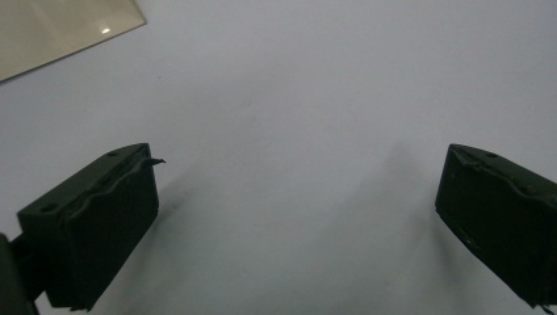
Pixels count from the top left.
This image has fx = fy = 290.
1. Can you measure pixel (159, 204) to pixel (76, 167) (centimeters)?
3.6 centimeters
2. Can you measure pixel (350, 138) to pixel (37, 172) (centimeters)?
11.9 centimeters
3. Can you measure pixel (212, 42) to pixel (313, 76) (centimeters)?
5.1 centimeters
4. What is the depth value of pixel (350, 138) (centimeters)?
11.5 centimeters
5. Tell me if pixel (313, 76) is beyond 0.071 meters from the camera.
Yep
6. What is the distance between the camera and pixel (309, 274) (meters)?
0.093 meters
